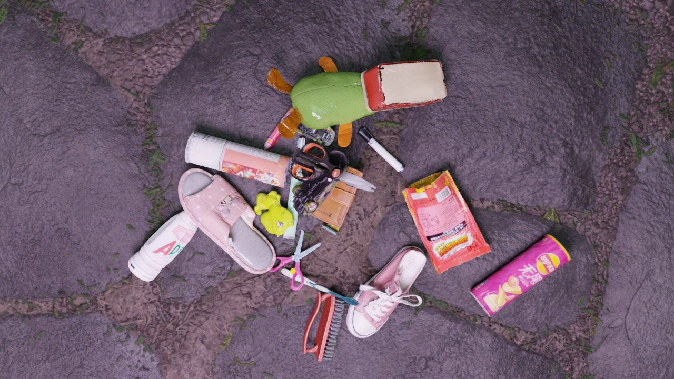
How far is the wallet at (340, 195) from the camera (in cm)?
103.8
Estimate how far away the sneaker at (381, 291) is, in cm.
103.7
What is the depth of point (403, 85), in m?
0.94
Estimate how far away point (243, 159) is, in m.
0.99
